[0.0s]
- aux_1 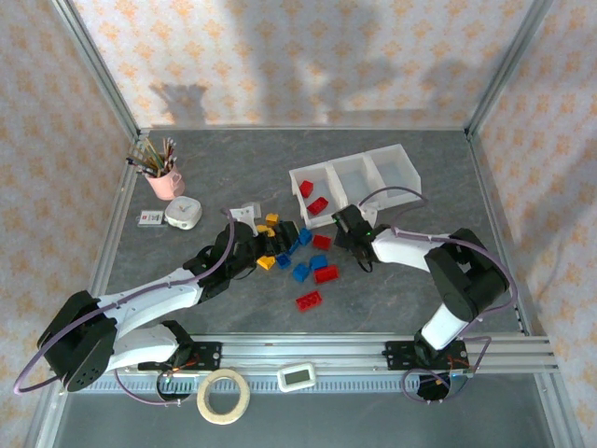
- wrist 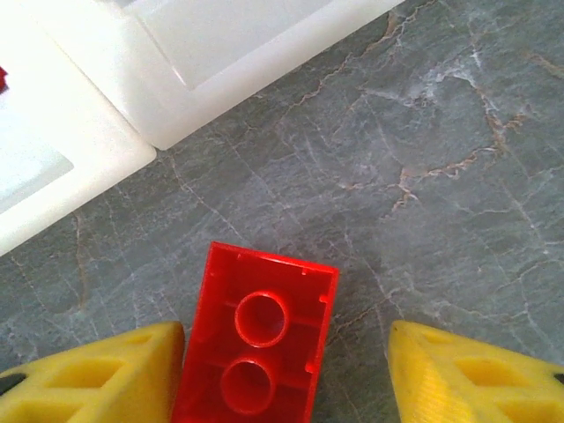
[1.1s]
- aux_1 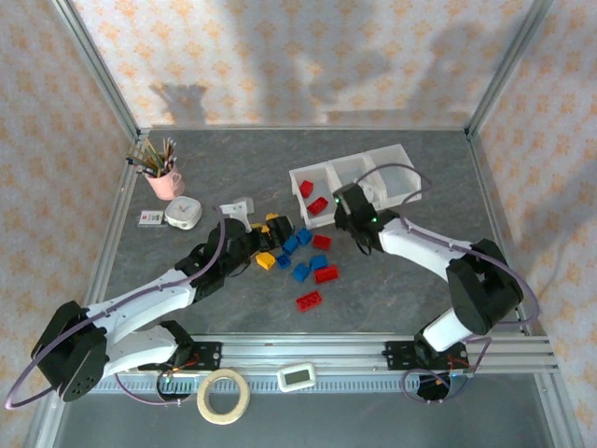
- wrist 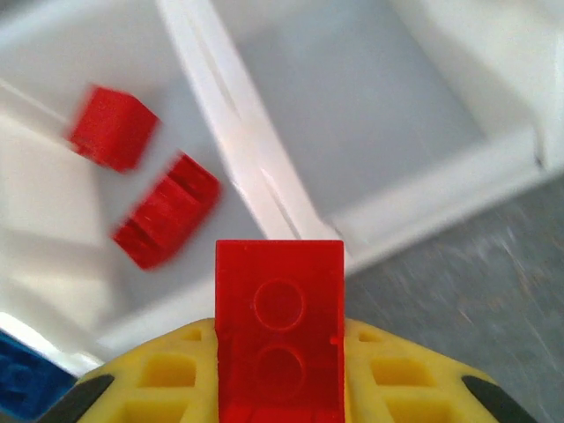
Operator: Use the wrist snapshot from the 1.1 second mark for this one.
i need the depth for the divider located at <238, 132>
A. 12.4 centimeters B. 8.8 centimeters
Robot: A. 12.4 centimeters
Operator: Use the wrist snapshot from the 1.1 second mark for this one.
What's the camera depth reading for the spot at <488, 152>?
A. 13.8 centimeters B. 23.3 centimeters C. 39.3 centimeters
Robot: A. 13.8 centimeters
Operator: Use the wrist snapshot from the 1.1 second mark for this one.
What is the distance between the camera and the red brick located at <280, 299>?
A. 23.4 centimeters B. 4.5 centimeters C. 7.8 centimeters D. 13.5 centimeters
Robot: C. 7.8 centimeters
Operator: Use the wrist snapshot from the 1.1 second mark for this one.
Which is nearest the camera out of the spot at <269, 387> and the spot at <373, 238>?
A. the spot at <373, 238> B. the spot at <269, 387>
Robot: B. the spot at <269, 387>
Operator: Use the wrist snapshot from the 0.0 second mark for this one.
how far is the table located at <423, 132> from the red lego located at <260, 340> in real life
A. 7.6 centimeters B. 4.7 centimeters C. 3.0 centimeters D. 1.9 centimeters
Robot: A. 7.6 centimeters
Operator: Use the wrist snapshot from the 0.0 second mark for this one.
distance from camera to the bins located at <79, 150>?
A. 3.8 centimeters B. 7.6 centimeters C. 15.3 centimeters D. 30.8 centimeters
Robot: B. 7.6 centimeters
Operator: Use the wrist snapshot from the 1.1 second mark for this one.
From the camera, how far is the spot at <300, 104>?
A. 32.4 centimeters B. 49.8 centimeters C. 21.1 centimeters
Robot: C. 21.1 centimeters
